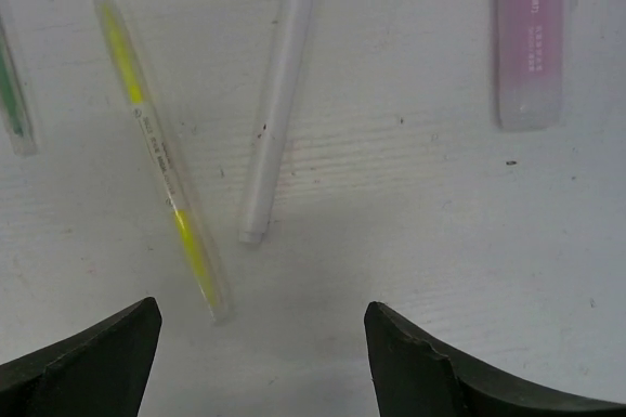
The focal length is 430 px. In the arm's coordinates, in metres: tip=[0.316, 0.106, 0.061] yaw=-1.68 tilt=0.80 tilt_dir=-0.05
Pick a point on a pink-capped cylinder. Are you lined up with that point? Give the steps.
Pink-capped cylinder: at (531, 23)
Where the gripper would land if lowered vertically: (273, 292)
Error right in the image ~ 0.104 m
Error up in the image ~ 0.113 m
Image right, in the arm's axes = (cos(yaw), sin(yaw)) = (cos(-1.68), sin(-1.68)) = (-0.109, -0.994)
Image up, in the arm's axes = (-sin(yaw), cos(yaw)) = (0.994, -0.109)
Move = error right * image right + error up * image up = 0.104 * (-0.109, -0.994) + 0.113 * (0.994, -0.109) = (0.101, -0.116) m
Target = tip + move = (0.316, 0.106) + (0.101, -0.116) = (0.417, -0.010) m
Distance to move = sqrt(0.101**2 + (-0.116)**2) = 0.154 m
Lined up (within 0.02 m)? 0.154 >= 0.02, so no
